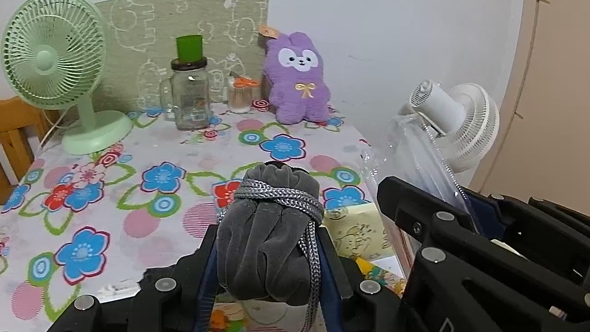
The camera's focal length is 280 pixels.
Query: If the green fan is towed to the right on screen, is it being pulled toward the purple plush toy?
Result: yes
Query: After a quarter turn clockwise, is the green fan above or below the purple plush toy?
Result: above
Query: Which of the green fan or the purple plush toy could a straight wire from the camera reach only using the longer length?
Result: the purple plush toy
